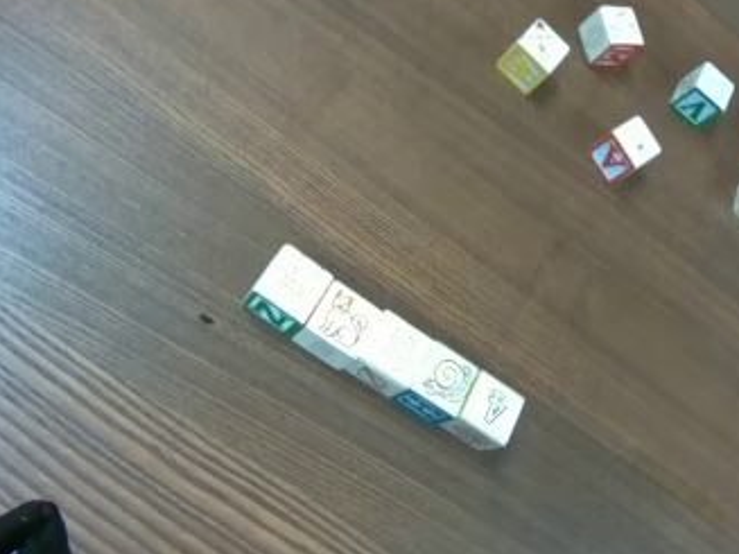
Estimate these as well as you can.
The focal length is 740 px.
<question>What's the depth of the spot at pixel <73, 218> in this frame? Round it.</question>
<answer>0.36 m.</answer>
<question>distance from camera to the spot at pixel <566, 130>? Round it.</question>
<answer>0.49 m.</answer>
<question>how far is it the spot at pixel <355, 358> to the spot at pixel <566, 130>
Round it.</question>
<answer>0.24 m.</answer>
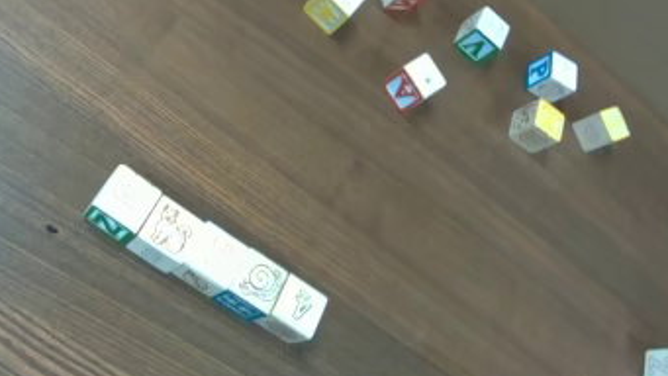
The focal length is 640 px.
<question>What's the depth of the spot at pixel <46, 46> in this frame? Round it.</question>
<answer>0.37 m.</answer>
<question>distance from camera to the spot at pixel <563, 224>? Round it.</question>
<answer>0.58 m.</answer>
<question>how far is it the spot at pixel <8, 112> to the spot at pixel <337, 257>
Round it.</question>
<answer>0.23 m.</answer>
